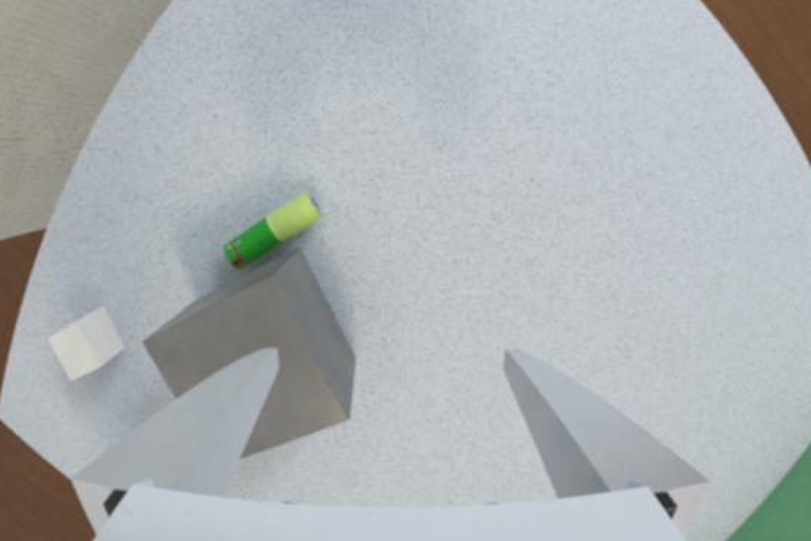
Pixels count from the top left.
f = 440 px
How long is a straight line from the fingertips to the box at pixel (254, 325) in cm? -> 9.2 centimeters
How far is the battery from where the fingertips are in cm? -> 15.2 centimeters
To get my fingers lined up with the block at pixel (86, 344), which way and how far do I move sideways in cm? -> 23.3 centimeters left
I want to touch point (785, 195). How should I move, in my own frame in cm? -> 38.8 centimeters right / 8.7 centimeters up / 16.2 centimeters forward
